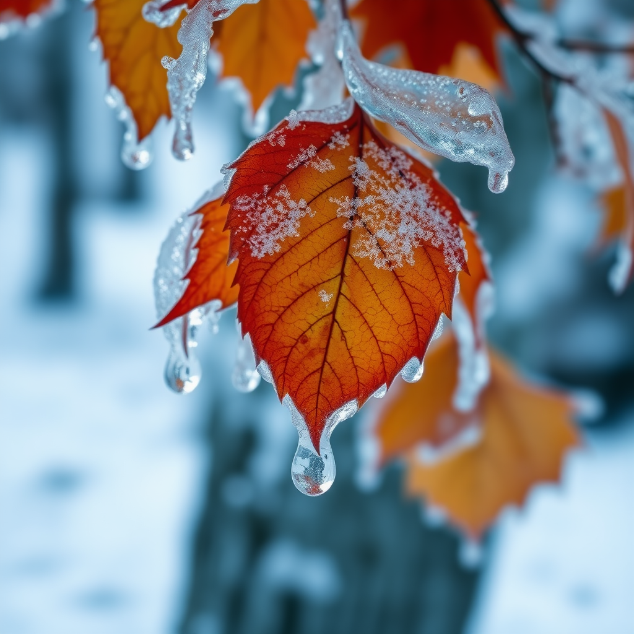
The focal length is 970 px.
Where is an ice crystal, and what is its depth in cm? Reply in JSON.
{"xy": [430, 109], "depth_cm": 18.8}
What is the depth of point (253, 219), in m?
0.18
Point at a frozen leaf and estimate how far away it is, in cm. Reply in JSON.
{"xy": [338, 261], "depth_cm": 18.6}
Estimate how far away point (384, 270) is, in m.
0.18
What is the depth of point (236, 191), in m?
0.18
